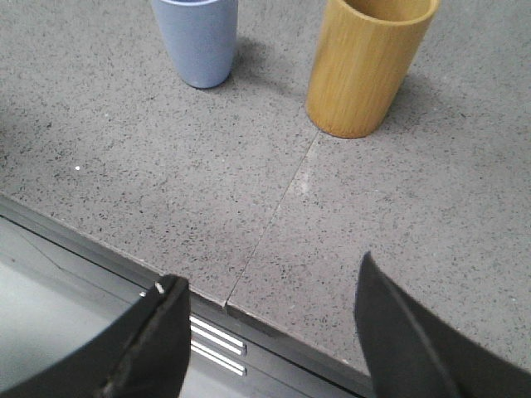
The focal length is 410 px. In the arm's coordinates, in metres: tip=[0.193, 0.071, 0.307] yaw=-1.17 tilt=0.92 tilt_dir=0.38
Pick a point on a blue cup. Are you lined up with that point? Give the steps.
Blue cup: pixel (197, 28)
Where the gripper would land if lowered straight down: (265, 387)
Offset right in the image ≈ -0.054 m
Offset up in the image ≈ 0.262 m
Image right, in the arm's axes = (cos(yaw), sin(yaw)) = (cos(-1.17), sin(-1.17)) = (0.390, -0.921)
Image up, in the arm's axes = (-sin(yaw), cos(yaw)) = (0.921, 0.390)
Move = offset right × image right + offset up × image up = -0.054 × (0.390, -0.921) + 0.262 × (0.921, 0.390) = (0.220, 0.152) m
Target = tip + move = (0.193, 0.071) + (0.220, 0.152) = (0.413, 0.223) m
Length of the move = √(0.220² + 0.152²) = 0.267 m
Lined up (within 0.02 m)? 0.267 ≥ 0.02, so no
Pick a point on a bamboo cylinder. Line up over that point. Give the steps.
Bamboo cylinder: pixel (371, 37)
Where the gripper would land if lowered straight down: (265, 387)
Offset right in the image ≈ 0.078 m
Offset up in the image ≈ 0.214 m
Image right, in the arm's axes = (cos(yaw), sin(yaw)) = (cos(-1.17), sin(-1.17)) = (0.390, -0.921)
Image up, in the arm's axes = (-sin(yaw), cos(yaw)) = (0.921, 0.390)
Move = offset right × image right + offset up × image up = 0.078 × (0.390, -0.921) + 0.214 × (0.921, 0.390) = (0.228, 0.012) m
Target = tip + move = (0.193, 0.071) + (0.228, 0.012) = (0.421, 0.083) m
Length of the move = √(0.228² + 0.012²) = 0.228 m
Already lined up (within 0.02 m)? 0.228 ≥ 0.02, so no
